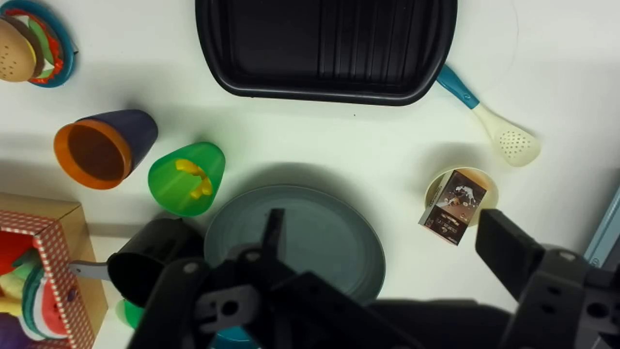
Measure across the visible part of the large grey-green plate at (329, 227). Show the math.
Real size ≈ 23.0 cm
Edges: (214, 214), (384, 257)
Apparent size = √((384 - 214)² + (257 - 214)²) = 175 px
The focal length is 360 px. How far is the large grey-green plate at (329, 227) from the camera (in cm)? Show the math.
Distance = focal length × real size / apparent size = 360 × 23.0 / 175 = 47.3 cm
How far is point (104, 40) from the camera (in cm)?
41.5
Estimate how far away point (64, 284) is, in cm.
48.8
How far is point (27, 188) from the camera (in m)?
0.532
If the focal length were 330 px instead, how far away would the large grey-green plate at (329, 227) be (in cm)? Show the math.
Distance = focal length × real size / apparent size = 330 × 23.0 / 175 = 43.4 cm
